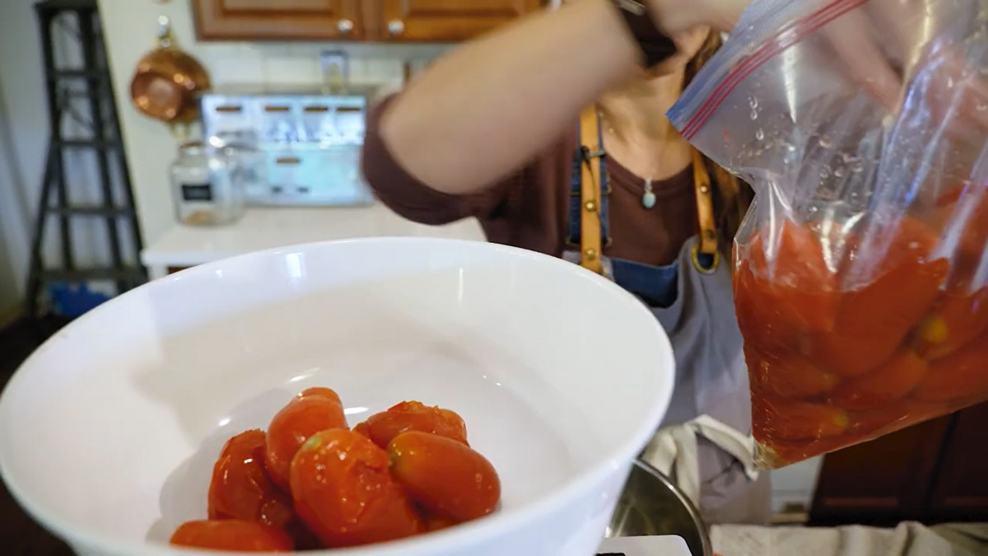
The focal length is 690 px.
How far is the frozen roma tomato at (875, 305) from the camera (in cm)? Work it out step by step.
Endpoints: (934, 236), (827, 369)
Real size ≈ 6.8 cm
Size in the image = √((934 - 827)² + (369 - 236)²) = 171 px
Depth = focal length · real size / size in the image = 690 · 6.8 / 171 = 27.4 cm
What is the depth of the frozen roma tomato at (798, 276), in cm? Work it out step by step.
Endpoints: (782, 228), (829, 330)
Real size ≈ 4.6 cm
Size in the image = √((829 - 782)² + (330 - 228)²) = 112 px
Depth = focal length · real size / size in the image = 690 · 4.6 / 112 = 28.3 cm
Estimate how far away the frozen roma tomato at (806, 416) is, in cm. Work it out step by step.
Endpoints: (752, 415), (847, 427)
Real size ≈ 4.4 cm
Size in the image = √((847 - 752)² + (427 - 415)²) = 96 px
Depth = focal length · real size / size in the image = 690 · 4.4 / 96 = 31.6 cm
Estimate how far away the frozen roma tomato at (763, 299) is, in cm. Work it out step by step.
Endpoints: (734, 272), (797, 344)
Real size ≈ 4.1 cm
Size in the image = √((797 - 734)² + (344 - 272)²) = 96 px
Depth = focal length · real size / size in the image = 690 · 4.1 / 96 = 29.5 cm
